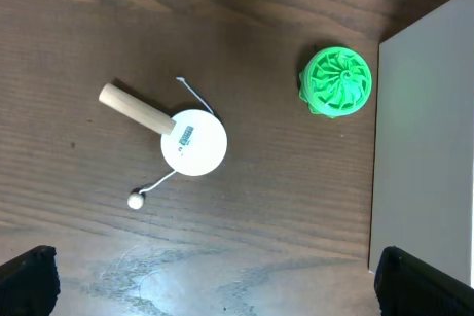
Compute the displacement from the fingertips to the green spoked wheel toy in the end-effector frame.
3.6 in right, 0.4 in up and 6.8 in forward, gripper frame.
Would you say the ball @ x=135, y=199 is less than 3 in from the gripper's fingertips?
No.
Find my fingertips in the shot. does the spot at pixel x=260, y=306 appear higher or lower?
In the shot, the spot at pixel x=260, y=306 appears lower than the fingertips.
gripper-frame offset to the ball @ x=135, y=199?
The fingertips will meet the ball @ x=135, y=199 after a gripper-frame move of 2.3 in left, 2.9 in down and 5.5 in forward.
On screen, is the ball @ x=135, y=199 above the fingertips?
Yes.
